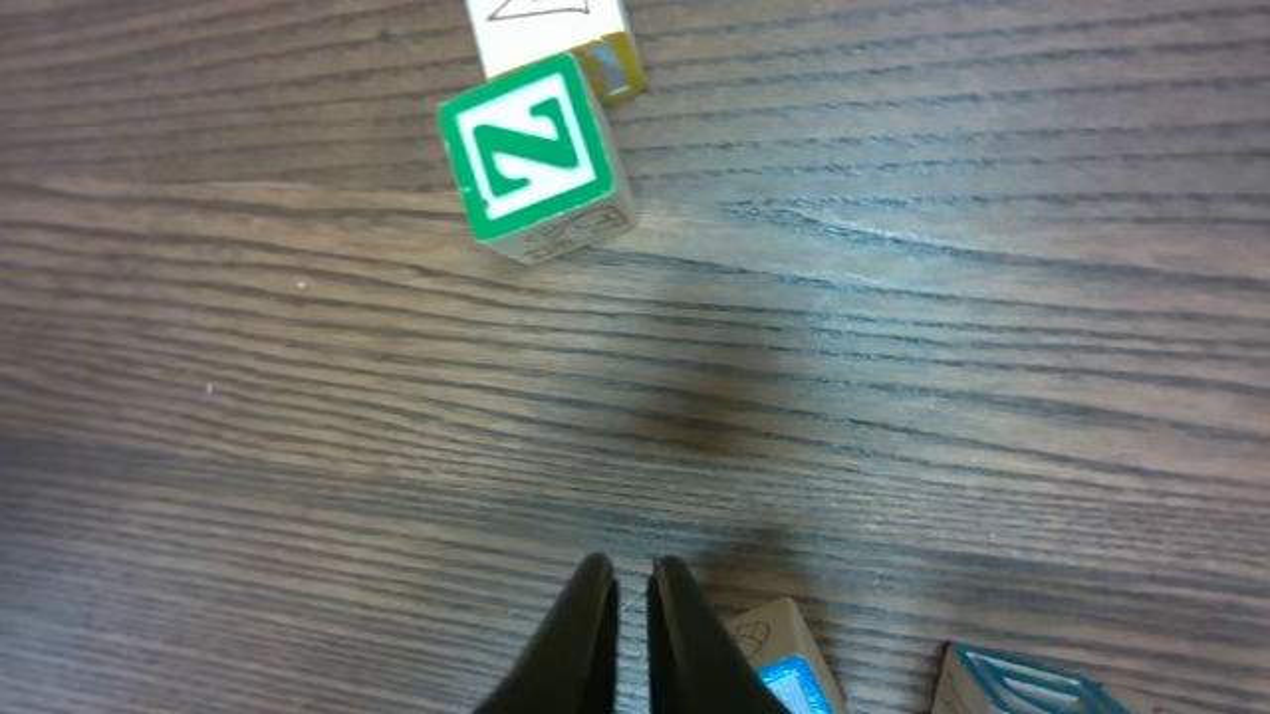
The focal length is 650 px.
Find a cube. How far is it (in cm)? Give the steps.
Location: (536, 165)
Opposite edges: (459, 189), (609, 137)
Apparent size = √((609 − 459)² + (189 − 137)²) = 159 px
Real size ≈ 3.1 cm
Depth = focal length × real size ÷ apparent size = 650 × 3.1 ÷ 159 = 12.7 cm
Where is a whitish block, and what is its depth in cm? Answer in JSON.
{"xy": [768, 631], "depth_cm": 13.1}
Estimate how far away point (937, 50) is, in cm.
14.2
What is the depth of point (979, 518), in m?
0.139
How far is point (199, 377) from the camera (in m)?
0.170
